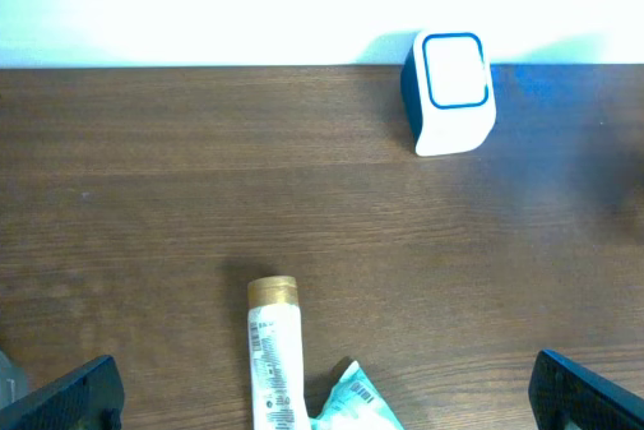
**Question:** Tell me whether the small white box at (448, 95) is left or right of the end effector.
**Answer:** Right

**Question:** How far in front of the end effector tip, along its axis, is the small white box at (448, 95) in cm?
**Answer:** 40.6 cm

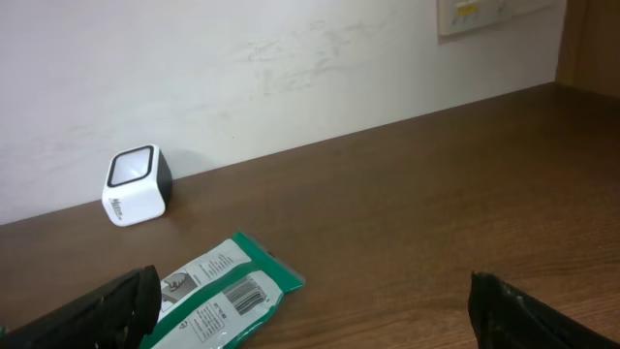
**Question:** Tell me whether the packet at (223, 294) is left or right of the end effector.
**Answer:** Left

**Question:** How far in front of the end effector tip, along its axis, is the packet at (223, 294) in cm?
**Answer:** 16.1 cm

